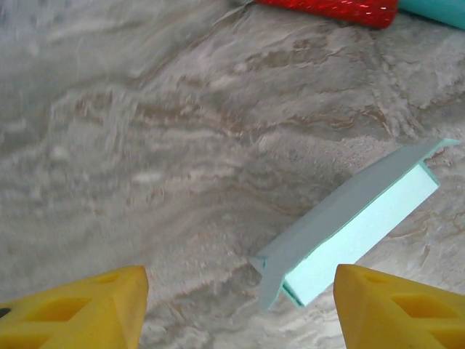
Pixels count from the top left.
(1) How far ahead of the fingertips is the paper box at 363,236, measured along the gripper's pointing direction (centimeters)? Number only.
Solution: 10.4
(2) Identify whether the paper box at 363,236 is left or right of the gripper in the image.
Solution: right
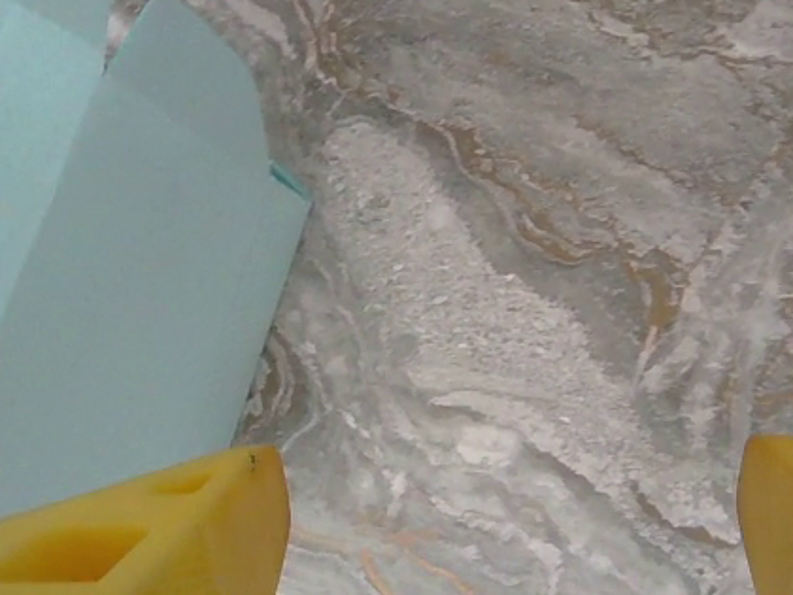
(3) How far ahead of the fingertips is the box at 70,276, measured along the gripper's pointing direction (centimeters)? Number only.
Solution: 10.3
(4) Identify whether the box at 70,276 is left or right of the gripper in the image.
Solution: left
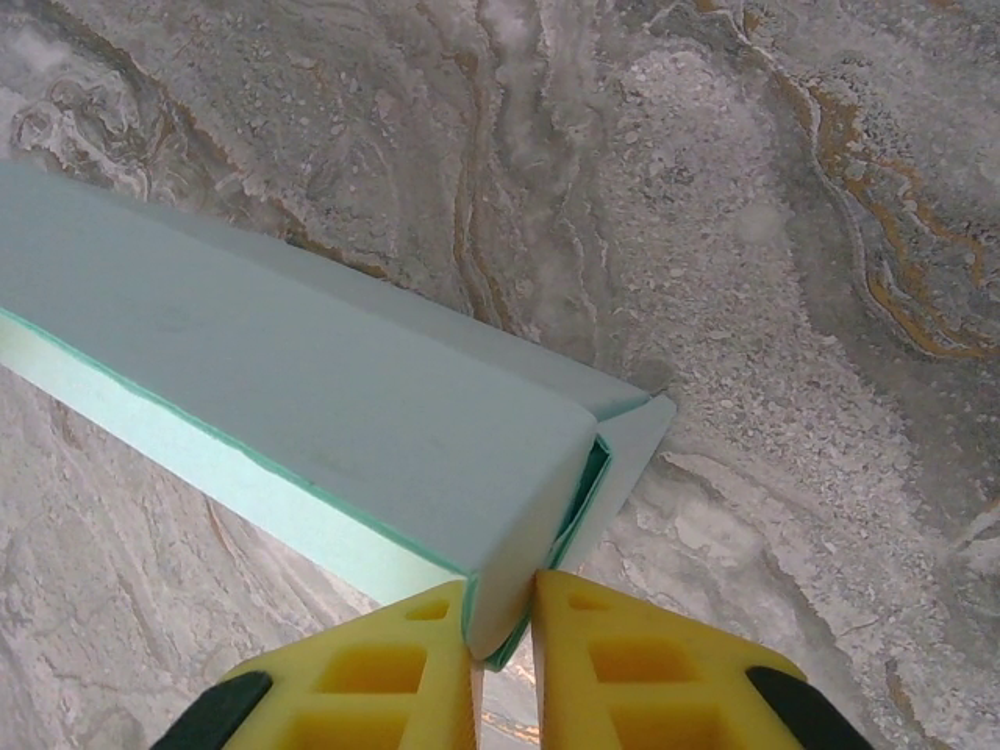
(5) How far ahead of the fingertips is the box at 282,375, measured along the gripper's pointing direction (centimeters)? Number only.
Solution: 1.9
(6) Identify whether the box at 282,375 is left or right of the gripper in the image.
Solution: left
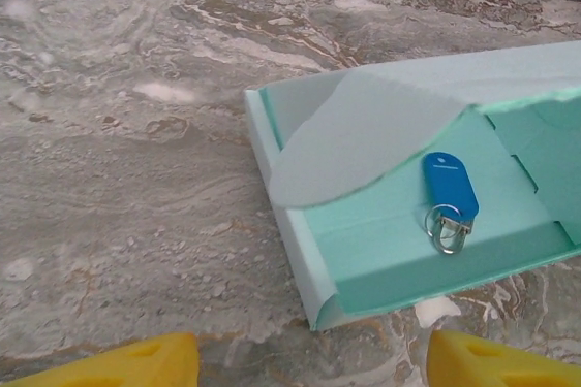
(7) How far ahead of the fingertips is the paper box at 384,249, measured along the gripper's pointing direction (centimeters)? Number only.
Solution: 9.7
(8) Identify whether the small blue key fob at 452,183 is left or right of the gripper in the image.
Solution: right
